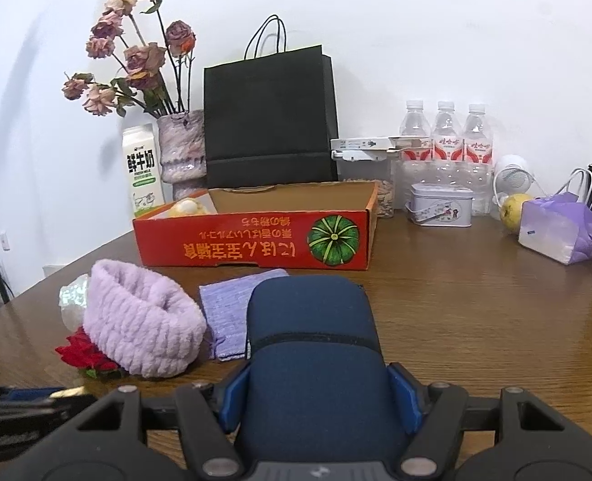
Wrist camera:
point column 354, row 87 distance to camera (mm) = 641
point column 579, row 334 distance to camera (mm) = 209
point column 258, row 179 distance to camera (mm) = 638
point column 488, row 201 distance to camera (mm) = 591
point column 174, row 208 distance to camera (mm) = 440
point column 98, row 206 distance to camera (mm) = 937
